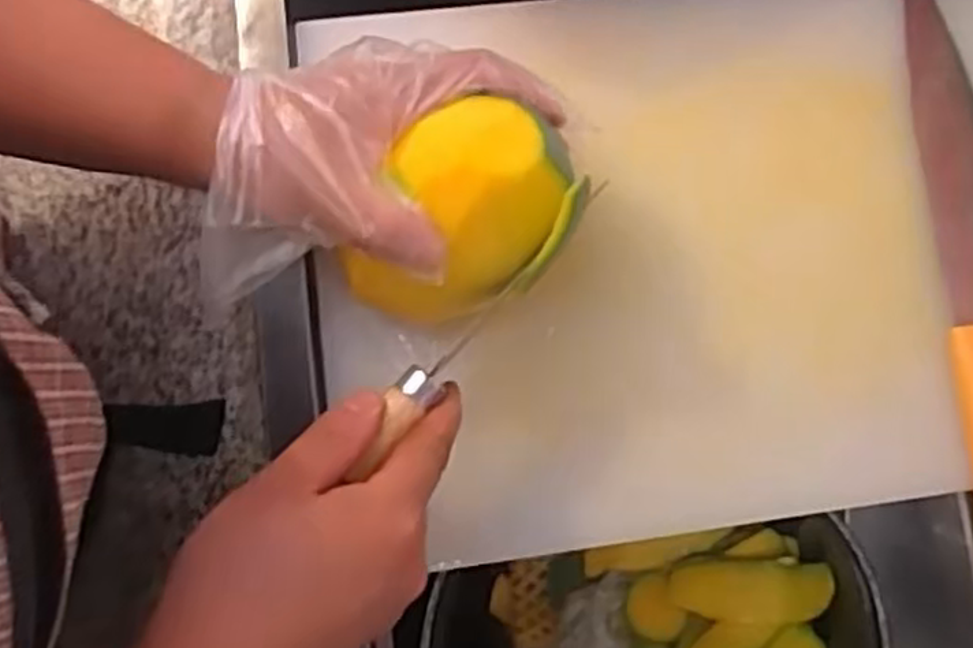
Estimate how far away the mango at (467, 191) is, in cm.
37.2
